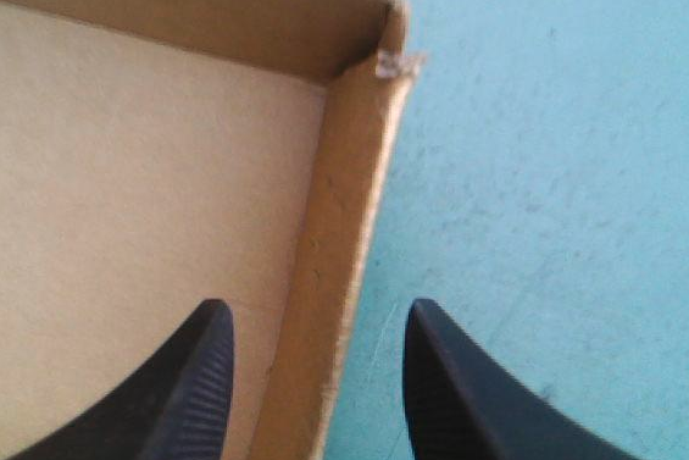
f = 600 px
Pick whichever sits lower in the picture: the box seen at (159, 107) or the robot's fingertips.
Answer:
the robot's fingertips
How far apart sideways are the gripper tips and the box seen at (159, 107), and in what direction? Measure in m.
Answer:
left 0.061
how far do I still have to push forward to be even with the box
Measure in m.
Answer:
0.131
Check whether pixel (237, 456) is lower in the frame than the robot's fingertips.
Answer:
yes
